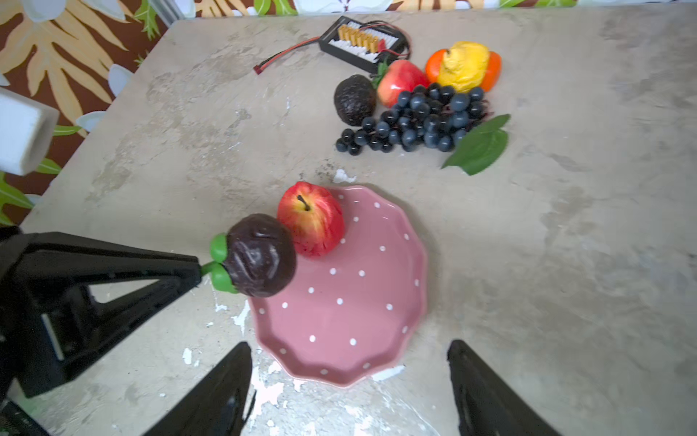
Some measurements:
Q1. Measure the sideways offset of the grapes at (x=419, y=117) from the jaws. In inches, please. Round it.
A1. About 3 inches right, I think.

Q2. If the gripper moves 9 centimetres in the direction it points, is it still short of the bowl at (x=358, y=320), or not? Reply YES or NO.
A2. YES

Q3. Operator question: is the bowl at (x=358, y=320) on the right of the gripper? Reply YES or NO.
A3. YES

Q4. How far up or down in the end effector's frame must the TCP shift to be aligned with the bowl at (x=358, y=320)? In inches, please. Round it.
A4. It's 4 inches down in the gripper's frame.

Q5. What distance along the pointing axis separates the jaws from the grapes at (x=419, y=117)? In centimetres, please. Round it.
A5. 24 centimetres from the fingertips.

